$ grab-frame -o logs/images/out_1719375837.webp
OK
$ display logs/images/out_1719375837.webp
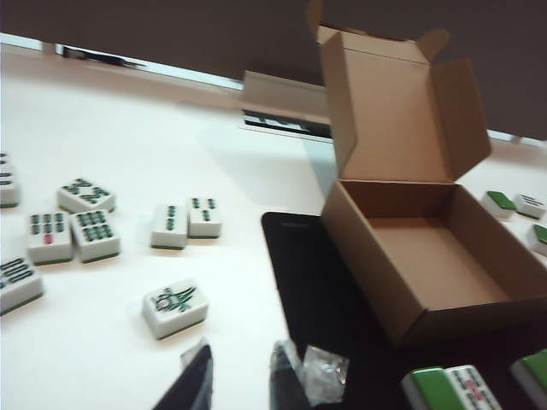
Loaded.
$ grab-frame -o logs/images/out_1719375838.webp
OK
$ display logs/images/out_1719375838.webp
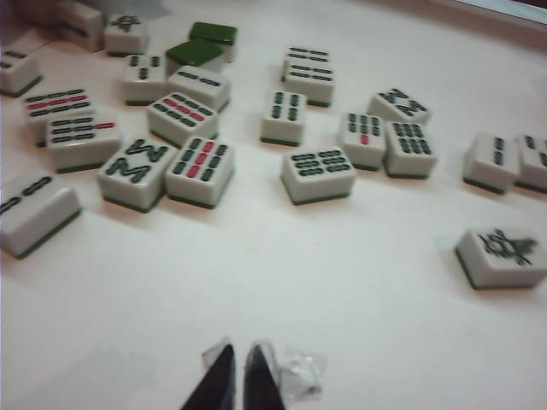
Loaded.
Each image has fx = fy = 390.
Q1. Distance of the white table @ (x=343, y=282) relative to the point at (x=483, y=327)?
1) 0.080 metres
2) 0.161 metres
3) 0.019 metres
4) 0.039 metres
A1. 1)

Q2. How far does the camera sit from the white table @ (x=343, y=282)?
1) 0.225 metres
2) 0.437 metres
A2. 1)

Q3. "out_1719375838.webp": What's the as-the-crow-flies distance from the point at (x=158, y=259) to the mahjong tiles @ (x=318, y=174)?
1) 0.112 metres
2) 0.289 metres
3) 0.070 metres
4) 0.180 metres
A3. 1)

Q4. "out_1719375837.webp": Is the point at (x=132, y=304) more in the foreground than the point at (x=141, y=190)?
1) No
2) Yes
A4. 2)

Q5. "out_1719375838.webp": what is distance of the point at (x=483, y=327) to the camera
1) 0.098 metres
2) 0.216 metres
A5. 2)

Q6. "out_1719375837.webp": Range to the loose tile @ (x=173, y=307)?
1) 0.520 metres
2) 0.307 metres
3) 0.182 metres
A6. 2)

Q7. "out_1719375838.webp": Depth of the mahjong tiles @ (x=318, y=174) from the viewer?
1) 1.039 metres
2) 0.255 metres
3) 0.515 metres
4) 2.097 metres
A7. 2)

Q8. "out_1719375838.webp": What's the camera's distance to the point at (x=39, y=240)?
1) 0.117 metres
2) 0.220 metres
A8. 2)

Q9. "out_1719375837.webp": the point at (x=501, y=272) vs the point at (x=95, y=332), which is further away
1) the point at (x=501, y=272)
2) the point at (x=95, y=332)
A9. 1)

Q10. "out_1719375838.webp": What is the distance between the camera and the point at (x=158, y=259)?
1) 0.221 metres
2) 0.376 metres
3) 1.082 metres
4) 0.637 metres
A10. 1)

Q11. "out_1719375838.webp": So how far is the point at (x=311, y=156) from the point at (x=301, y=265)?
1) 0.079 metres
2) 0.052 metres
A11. 1)

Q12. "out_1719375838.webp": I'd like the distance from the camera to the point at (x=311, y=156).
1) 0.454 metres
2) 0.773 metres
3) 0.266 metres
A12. 3)

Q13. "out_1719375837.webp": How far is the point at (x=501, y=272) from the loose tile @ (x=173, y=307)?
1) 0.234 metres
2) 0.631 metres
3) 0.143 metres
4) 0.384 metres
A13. 4)

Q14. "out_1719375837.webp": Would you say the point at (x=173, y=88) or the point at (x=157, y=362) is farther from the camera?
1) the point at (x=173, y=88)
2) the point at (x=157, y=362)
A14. 1)

